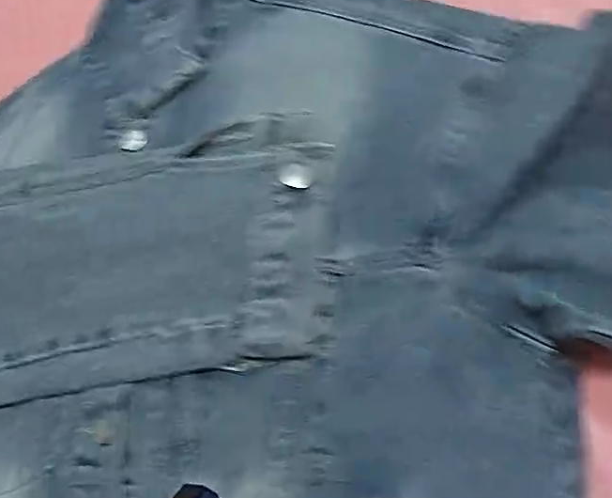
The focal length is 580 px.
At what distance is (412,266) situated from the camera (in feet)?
0.886

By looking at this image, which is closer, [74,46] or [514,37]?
[514,37]

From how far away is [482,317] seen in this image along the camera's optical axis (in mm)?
248

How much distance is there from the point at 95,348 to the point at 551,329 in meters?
0.248

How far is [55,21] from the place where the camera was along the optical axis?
49.8 centimetres

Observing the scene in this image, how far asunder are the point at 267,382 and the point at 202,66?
0.224 metres

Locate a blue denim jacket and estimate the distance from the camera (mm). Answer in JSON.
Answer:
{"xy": [273, 370], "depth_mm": 275}

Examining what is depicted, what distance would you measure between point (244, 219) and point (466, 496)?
18.4 centimetres

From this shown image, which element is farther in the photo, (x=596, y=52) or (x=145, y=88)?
(x=145, y=88)

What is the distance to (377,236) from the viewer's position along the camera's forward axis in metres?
0.284

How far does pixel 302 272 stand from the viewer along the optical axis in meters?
0.291

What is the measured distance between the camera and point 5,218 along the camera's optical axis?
398 mm

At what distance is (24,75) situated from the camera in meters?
0.478

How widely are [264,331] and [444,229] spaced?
101 millimetres

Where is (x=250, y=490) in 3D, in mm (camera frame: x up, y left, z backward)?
(-110, 30, -255)

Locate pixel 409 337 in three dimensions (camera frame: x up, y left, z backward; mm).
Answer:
(-40, -47, -257)

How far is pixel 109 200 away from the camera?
0.360 metres
